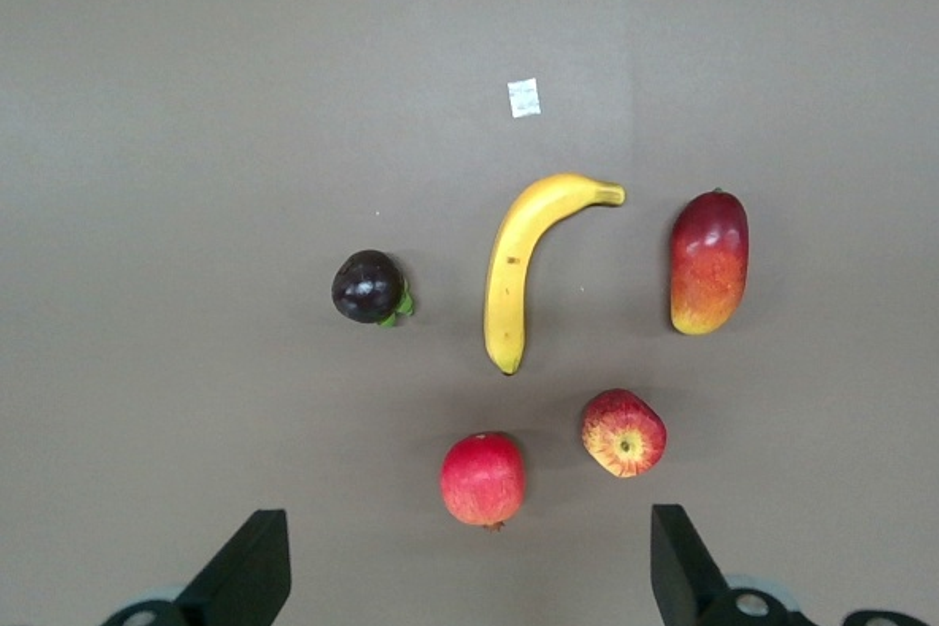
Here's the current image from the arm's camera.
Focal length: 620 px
Operator: As the frame is displayed, does the red apple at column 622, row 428 sit down or up from the banana?
Robot: down
Operator: With the gripper held still, toward which side of the image should the banana be moved to come in line with it?
Robot: left
Operator: Looking at the picture, is the red apple to the right or to the left of the fingertips?
Robot: right
